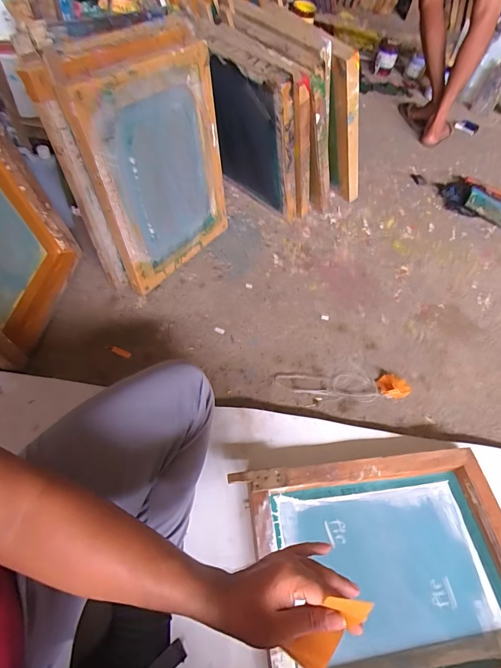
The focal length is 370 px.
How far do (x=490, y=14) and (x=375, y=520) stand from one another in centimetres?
161.4

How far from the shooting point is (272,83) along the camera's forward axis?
0.769m

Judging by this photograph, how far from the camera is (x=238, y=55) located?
2.706ft

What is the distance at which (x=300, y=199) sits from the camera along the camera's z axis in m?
1.060

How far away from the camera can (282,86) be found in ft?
2.521

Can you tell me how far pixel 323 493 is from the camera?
2.332 feet

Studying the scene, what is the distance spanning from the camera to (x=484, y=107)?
169.7cm

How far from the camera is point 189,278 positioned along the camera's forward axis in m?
0.963

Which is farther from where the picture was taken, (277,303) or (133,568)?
(277,303)

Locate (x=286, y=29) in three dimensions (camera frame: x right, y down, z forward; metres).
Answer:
(0.087, -0.740, 0.893)

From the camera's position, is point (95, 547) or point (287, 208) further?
point (287, 208)

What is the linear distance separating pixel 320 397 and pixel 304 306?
0.263 meters

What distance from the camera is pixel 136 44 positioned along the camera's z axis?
2.253 feet

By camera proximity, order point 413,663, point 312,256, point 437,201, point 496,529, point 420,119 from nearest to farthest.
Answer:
1. point 413,663
2. point 496,529
3. point 312,256
4. point 437,201
5. point 420,119

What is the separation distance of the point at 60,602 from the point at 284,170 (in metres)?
0.973

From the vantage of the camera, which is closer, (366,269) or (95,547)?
(95,547)

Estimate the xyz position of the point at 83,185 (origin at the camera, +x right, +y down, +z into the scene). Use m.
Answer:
(-0.328, -0.292, 0.720)

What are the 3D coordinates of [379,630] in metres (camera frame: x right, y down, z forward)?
(0.208, 0.480, 0.593)

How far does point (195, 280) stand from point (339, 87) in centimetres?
58.9

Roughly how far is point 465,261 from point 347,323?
1.658ft

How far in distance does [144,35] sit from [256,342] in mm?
664

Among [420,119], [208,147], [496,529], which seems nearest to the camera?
[496,529]

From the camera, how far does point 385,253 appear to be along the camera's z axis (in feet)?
3.665
